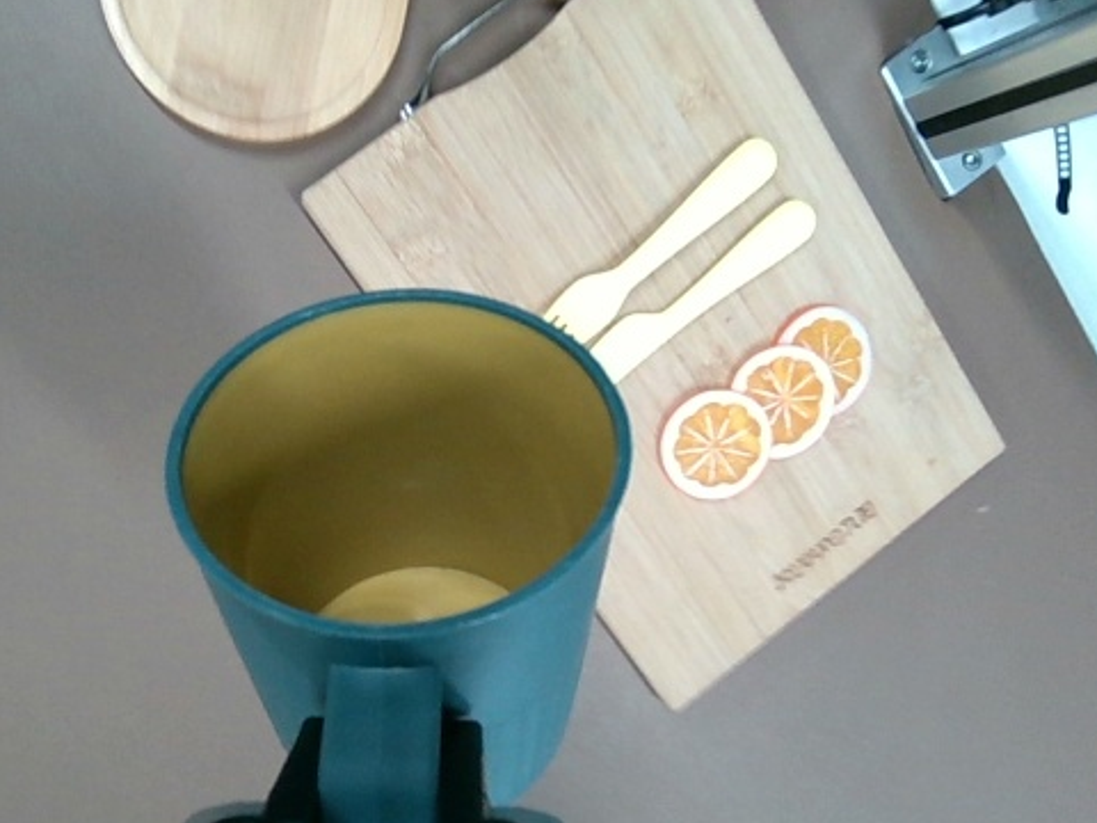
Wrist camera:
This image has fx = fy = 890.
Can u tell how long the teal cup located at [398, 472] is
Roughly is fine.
11 centimeters
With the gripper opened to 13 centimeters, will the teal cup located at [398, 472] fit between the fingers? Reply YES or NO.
YES
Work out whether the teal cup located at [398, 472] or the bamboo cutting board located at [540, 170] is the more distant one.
The bamboo cutting board
